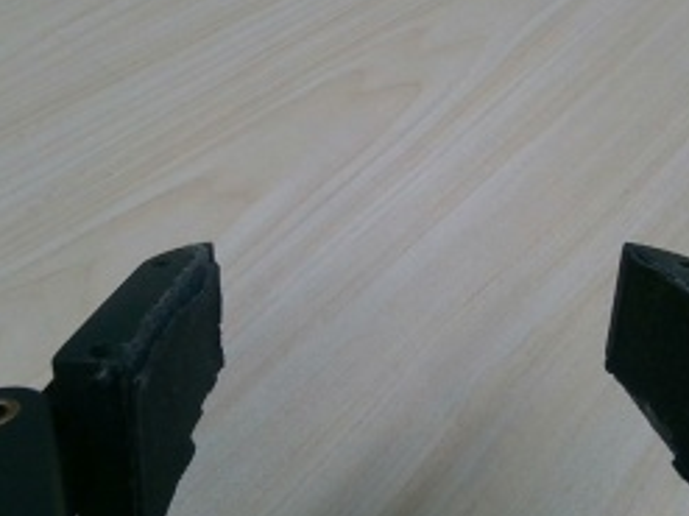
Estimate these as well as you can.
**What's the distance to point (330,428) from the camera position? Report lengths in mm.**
154 mm

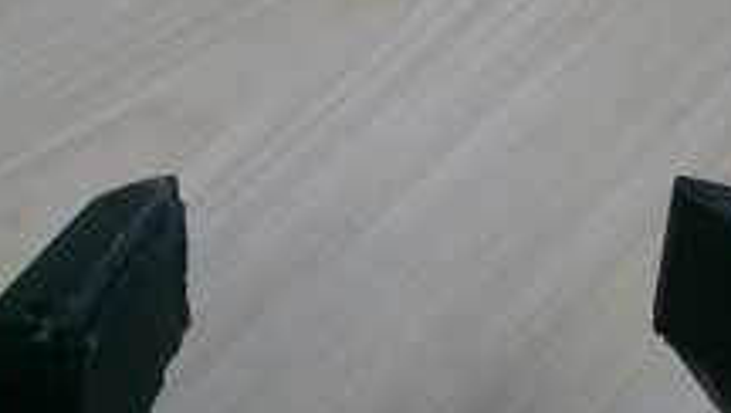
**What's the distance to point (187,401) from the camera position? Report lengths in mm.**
154 mm

